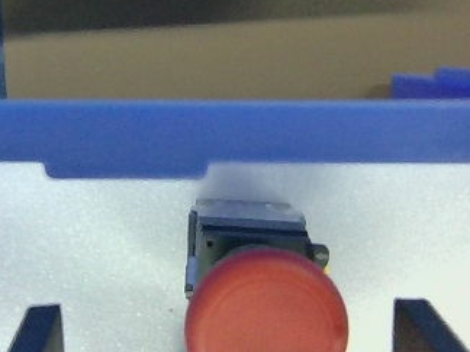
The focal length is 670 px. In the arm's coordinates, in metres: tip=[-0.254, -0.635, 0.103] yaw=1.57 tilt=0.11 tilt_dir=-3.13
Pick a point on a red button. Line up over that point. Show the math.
Red button: at (267, 328)
Where the gripper would land: (221, 305)
Offset right in the picture: about 0.012 m
Offset up in the picture: about -0.006 m
Picture right, in the arm's axes = (cos(yaw), sin(yaw)) = (cos(1.57), sin(1.57)) = (0.001, 1.000)
Picture up, in the arm's axes = (-sin(yaw), cos(yaw)) = (-1.000, 0.001)
Move = offset right * picture right + offset up * picture up = 0.012 * (0.001, 1.000) + (-0.006) * (-1.000, 0.001) = (0.006, 0.012) m
Target = tip + move = (-0.254, -0.635) + (0.006, 0.012) = (-0.248, -0.623) m
Distance to move = sqrt(0.006^2 + 0.012^2) = 0.013 m
Lined up before moving (within 0.02 m)? 0.013 < 0.02, so yes
